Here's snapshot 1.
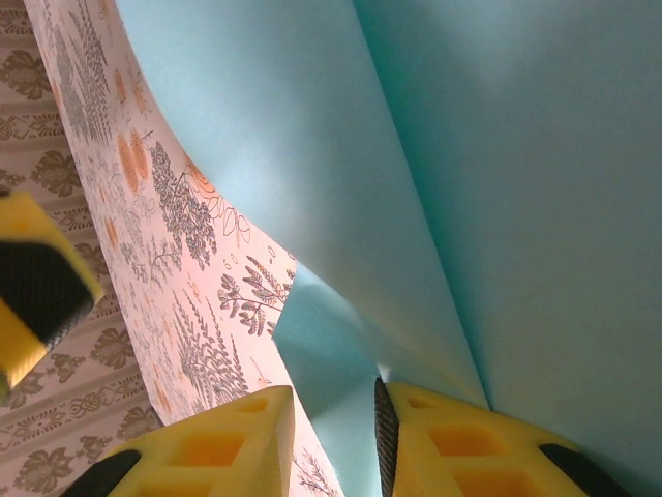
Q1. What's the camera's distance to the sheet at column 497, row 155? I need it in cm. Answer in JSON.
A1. {"value_cm": 6.0}

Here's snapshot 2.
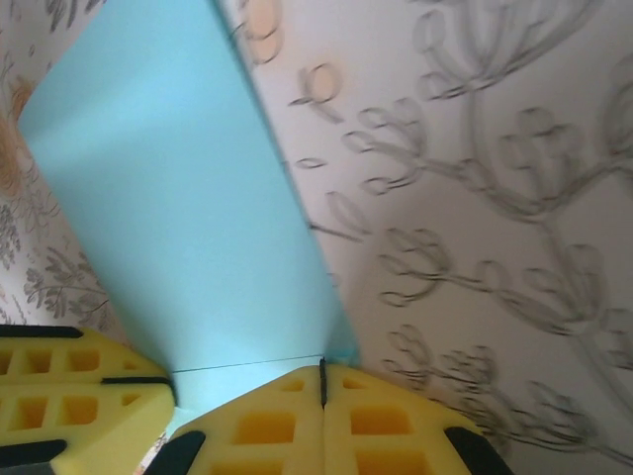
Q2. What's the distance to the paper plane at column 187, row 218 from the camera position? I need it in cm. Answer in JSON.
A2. {"value_cm": 10.8}

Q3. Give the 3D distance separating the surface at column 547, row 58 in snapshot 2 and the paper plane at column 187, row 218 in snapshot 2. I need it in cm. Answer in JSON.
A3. {"value_cm": 9.0}

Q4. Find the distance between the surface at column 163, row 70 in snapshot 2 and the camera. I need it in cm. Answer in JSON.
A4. {"value_cm": 9.9}

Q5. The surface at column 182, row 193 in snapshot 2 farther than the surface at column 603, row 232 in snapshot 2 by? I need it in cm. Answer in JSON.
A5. {"value_cm": 5.0}

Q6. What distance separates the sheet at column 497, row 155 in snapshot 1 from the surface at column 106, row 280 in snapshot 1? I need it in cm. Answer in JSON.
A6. {"value_cm": 69.7}

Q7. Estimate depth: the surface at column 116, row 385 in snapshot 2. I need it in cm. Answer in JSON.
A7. {"value_cm": 12.4}

